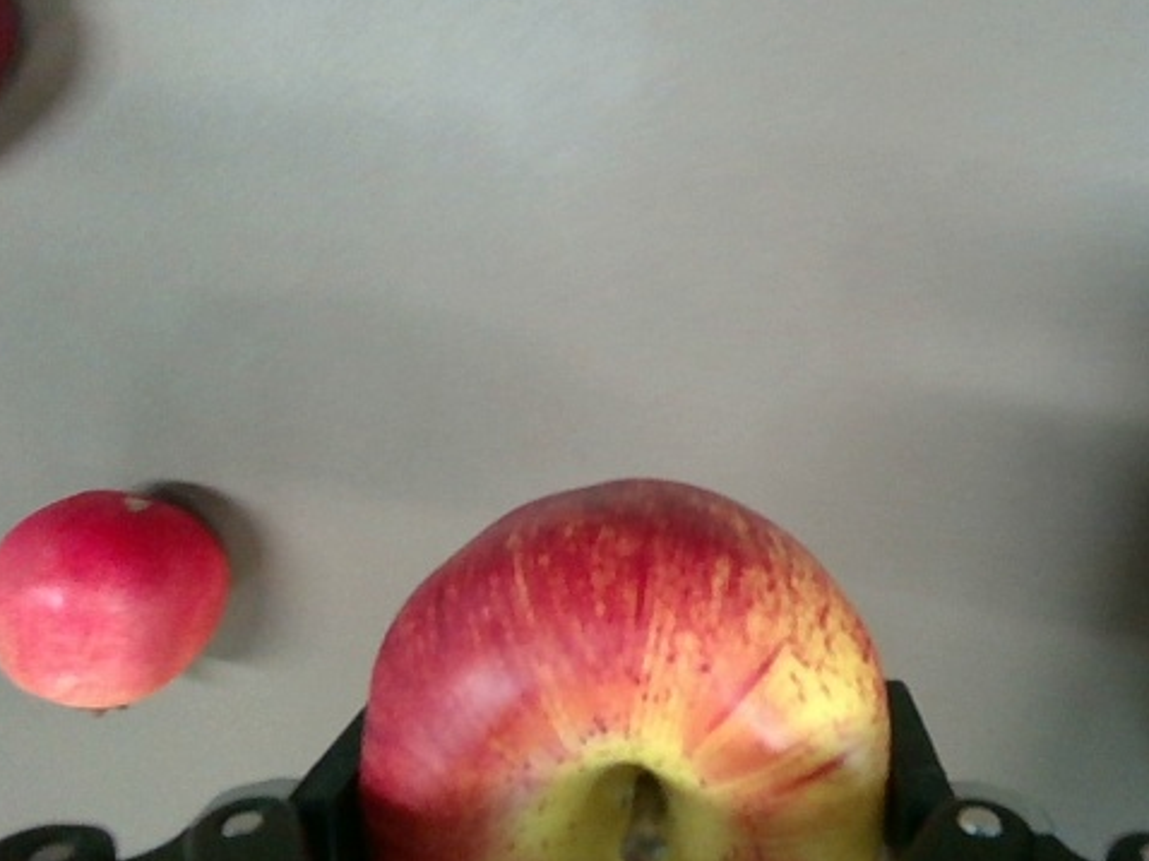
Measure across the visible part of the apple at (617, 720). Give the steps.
Actual size ≈ 6.8 cm
Opposite edges: (366, 720), (885, 720)
Size in pixels = 885 - 366 = 519 px
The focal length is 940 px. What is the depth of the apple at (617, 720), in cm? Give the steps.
Depth = focal length · actual size / size in pixels = 940 · 6.8 / 519 = 12.3 cm
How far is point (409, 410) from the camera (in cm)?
35.2
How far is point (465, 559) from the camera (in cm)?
12.7
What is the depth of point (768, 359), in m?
0.326
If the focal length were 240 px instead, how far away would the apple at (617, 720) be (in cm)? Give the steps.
Depth = focal length · actual size / size in pixels = 240 · 6.8 / 519 = 3.1 cm
